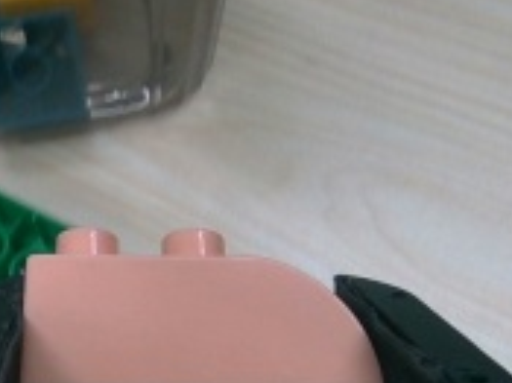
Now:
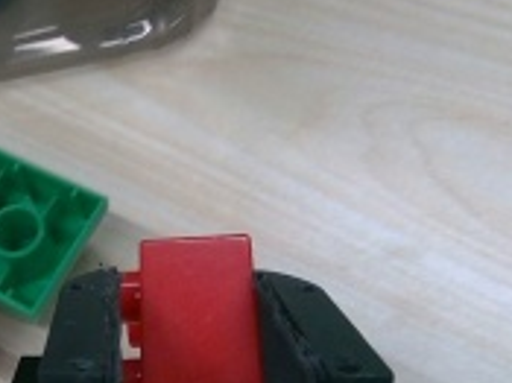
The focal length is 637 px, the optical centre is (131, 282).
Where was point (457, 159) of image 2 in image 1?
[400, 218]
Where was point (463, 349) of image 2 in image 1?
hidden
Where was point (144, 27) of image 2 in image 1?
[144, 95]
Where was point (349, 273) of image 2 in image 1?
hidden
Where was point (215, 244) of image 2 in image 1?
moved
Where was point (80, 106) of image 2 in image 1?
[85, 162]
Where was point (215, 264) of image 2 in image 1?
moved
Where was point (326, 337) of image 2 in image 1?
on the gripper
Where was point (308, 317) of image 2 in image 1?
on the gripper
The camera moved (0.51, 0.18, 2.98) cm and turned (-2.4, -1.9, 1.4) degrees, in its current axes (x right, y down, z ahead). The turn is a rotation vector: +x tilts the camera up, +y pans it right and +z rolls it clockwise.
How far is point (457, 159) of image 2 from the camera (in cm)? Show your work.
In image 1: (400, 218)
Lens distortion: small
Without the rotation = (400, 218) rotated by (2.4, 1.9, -1.4) degrees = (425, 183)
Disparity in x = 425 − 457 = -32 px
Pixels from centre = 425 − 131 = 294 px
Depth = (focal length × move right − pixels from centre × move ahead) / disparity = (637 × 0.51 − 294 × 2.98) / (-32) = (324.87 − 876.12) / (-32) = -551.25 / (-32) = 17.2 cm
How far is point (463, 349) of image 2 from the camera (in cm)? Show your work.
In image 1: hidden, so can't triangulate
Estimated depth ≈ 14.6 cm
